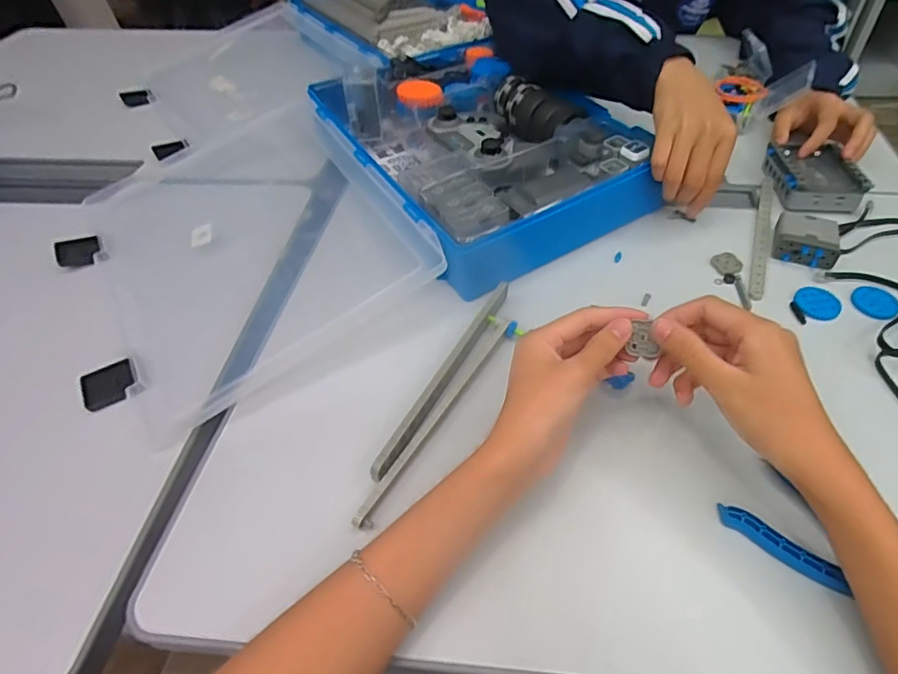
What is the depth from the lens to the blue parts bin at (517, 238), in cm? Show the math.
Edges: (318, 117), (652, 137)
Actual size across the view ≈ 37.8 cm
Size in pixels = √((652 − 318)² + (137 − 117)²) = 335 px
Focal length ≈ 520 px
Distance = focal length × actual size ÷ size in pixels = 520 × 37.8 ÷ 335 = 58.7 cm
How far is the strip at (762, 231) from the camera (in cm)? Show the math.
Edges: (768, 177), (755, 301)
Actual size across the view ≈ 12.8 cm
Size in pixels = √((768 − 755)² + (301 − 177)²) = 125 px
Distance = focal length × actual size ÷ size in pixels = 520 × 12.8 ÷ 125 = 53.2 cm
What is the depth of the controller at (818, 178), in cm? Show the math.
Edges: (767, 176), (866, 176)
Actual size across the view ≈ 11.0 cm
Size in pixels = 866 − 767 = 99 px
Distance = focal length × actual size ÷ size in pixels = 520 × 11.0 ÷ 99 = 57.8 cm
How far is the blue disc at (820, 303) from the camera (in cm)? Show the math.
Edges: (793, 297), (842, 309)
Actual size across the view ≈ 4.6 cm
Size in pixels = √((842 − 793)² + (309 − 297)²) = 50 px
Distance = focal length × actual size ÷ size in pixels = 520 × 4.6 ÷ 50 = 47.8 cm
